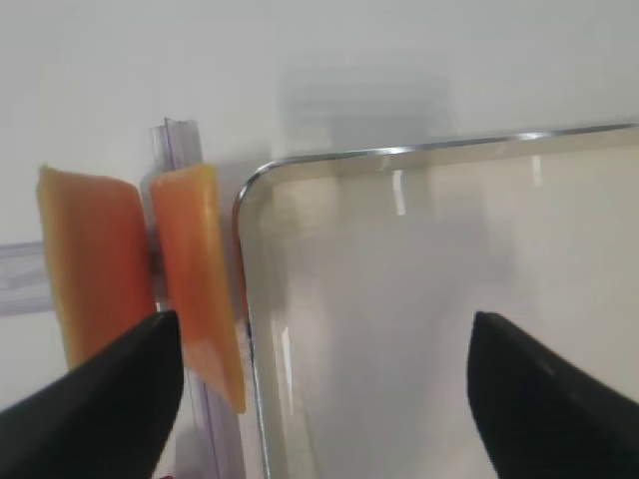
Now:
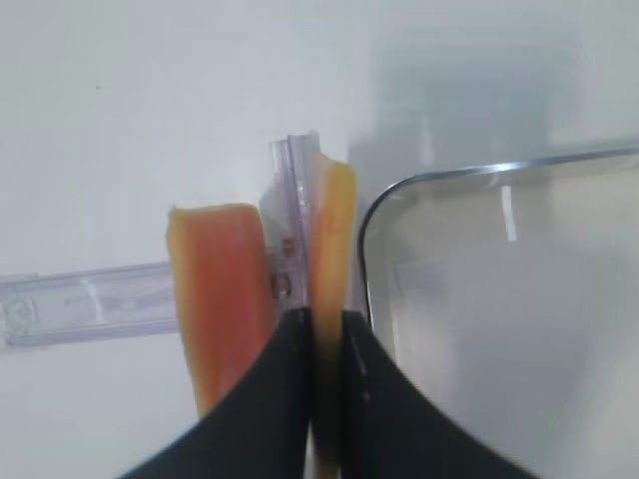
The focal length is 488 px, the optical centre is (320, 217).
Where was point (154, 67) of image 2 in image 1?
[35, 50]
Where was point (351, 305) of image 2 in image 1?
[226, 279]
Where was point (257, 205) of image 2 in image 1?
[137, 185]
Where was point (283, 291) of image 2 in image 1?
[161, 267]
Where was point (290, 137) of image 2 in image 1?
[167, 120]
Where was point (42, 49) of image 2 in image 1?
out of view
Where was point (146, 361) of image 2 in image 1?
[18, 342]
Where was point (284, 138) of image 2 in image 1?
[162, 122]
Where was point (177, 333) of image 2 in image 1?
[52, 313]
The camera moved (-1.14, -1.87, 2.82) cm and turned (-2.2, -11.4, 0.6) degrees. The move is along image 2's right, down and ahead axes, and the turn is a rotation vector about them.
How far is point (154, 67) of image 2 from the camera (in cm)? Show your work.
Same point in image 1: (35, 50)
Lens distortion: small
Corrected for the turn = (35, 50) rotated by (2.2, 11.4, -0.6) degrees = (149, 47)
Disparity in y = 47 - 67 = -20 px
Pixels from centre = 47 - 217 = -170 px
Depth = (focal length * move down - pixels from centre * move ahead) / disparity = (488 * (-1.87) - (-170) * 2.82) / (-20) = (-912.56 - (-479.4)) / (-20) = -433.16 / (-20) = 21.7 cm
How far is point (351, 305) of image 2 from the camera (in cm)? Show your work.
Same point in image 1: (226, 279)
Lens distortion: small
Corrected for the turn = (226, 279) rotated by (2.2, 11.4, -0.6) degrees = (325, 260)
Disparity in y = 260 - 305 = -45 px
Pixels from centre = 260 - 217 = 43 px
Depth = (focal length * move down - pixels from centre * move ahead) / disparity = (488 * (-1.87) - 43 * 2.82) / (-45) = (-912.56 - 121.26) / (-45) = -1033.82 / (-45) = 23.0 cm
